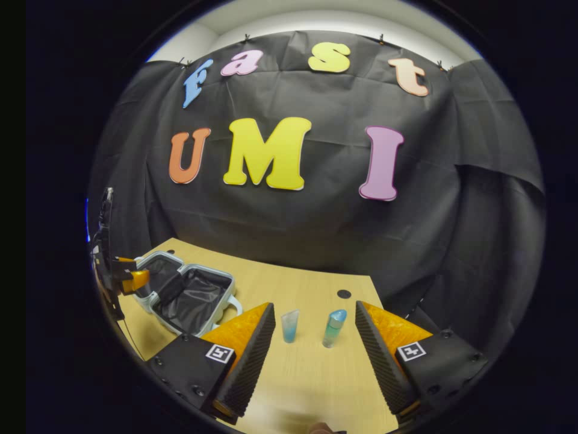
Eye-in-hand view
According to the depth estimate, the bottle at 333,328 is 397 millimeters from the camera.
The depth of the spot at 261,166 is 822 millimeters.
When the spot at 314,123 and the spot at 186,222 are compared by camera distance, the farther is the spot at 186,222.
